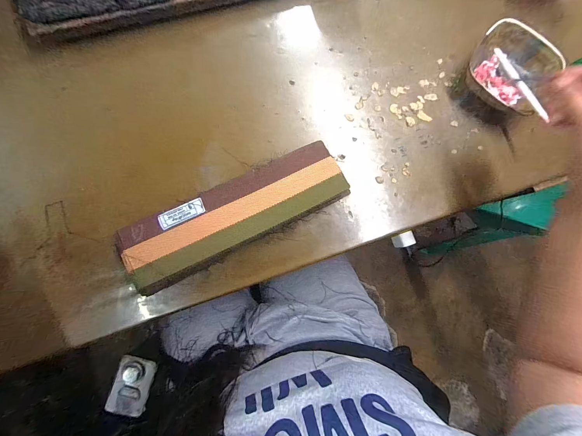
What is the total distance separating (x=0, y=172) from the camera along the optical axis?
378 millimetres

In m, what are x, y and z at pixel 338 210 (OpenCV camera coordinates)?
(0.071, -0.012, 0.384)

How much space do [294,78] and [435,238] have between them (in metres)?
1.01

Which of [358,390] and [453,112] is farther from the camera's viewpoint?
[453,112]

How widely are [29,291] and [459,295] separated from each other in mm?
1344

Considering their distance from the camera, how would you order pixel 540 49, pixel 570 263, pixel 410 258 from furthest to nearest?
1. pixel 410 258
2. pixel 540 49
3. pixel 570 263

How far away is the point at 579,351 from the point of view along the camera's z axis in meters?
0.27

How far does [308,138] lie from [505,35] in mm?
350

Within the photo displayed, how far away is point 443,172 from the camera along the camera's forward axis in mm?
403

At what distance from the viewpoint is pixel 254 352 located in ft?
1.25

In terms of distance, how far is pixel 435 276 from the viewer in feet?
3.75

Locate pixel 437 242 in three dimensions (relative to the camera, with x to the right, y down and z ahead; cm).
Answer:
(63.7, 10.6, 113.4)

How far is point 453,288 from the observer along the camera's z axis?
44.38 inches

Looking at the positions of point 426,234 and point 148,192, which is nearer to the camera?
point 148,192

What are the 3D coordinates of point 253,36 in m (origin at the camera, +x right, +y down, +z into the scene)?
(-0.059, -0.285, 0.409)

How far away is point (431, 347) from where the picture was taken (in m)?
1.12

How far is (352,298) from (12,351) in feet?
1.63

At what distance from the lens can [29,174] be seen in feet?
1.22

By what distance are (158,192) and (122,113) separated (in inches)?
5.31

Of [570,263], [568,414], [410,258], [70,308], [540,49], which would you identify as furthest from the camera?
[410,258]

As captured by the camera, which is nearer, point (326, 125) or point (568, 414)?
point (568, 414)

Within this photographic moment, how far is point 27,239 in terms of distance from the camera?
35.5cm

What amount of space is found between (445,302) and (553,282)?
97.0 cm
